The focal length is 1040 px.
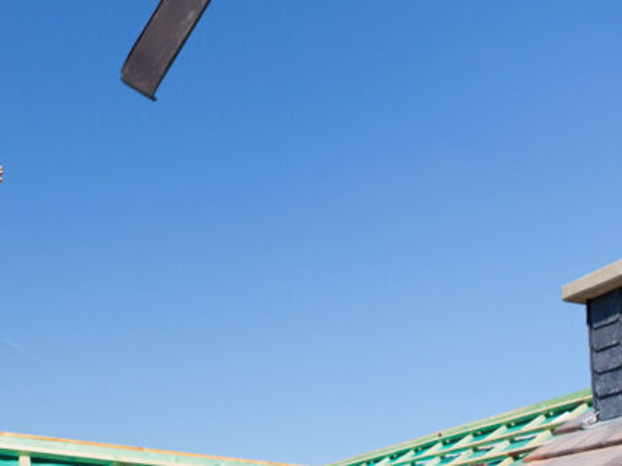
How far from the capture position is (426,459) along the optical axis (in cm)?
938

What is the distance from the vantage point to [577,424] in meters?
6.38

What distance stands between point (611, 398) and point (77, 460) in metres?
3.07

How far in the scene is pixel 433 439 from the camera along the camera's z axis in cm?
1032

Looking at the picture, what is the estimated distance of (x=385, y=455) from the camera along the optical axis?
36.0 ft

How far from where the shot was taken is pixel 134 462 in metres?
5.86

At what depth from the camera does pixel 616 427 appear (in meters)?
5.80

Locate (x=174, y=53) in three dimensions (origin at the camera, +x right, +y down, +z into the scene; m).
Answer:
(-0.68, -0.90, 5.12)

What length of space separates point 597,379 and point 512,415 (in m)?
2.86

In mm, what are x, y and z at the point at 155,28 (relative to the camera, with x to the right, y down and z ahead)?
(-774, -1018, 5101)

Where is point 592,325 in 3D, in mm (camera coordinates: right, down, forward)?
(1712, 573, 6810)

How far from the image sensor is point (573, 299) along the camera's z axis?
6954mm

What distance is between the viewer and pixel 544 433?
24.7ft

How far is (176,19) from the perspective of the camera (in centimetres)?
511
